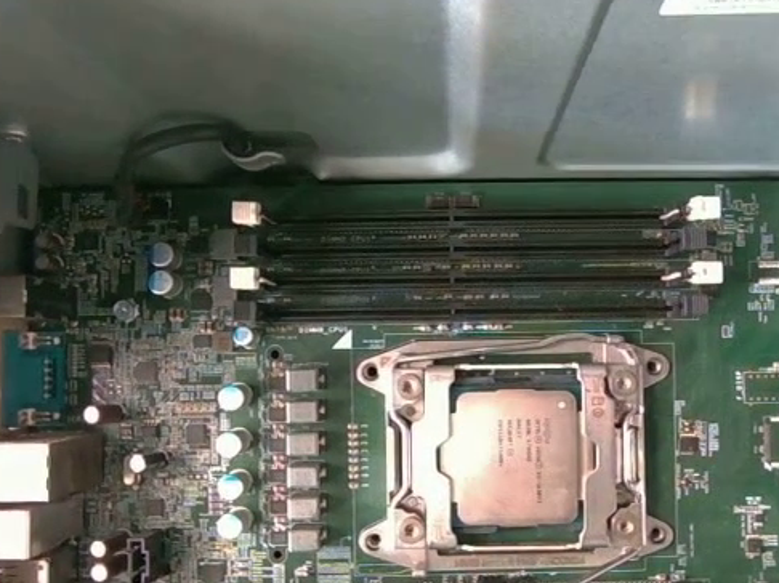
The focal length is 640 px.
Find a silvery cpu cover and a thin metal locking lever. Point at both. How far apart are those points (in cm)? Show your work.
Silvery cpu cover: pixel (419, 465), depth ≈ 20.4 cm
Thin metal locking lever: pixel (600, 574), depth ≈ 20.9 cm
Gap across the image ≈ 7.0 cm
Depth gap = 20.9 − 20.4 = 0.5 cm
Straight-line distance = √(gap across the image² + depth gap²) = √(7.0² + 0.5²) = 7.0 cm
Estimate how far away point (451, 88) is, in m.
0.152
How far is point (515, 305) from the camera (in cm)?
21.0
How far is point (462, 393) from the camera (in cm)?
20.6
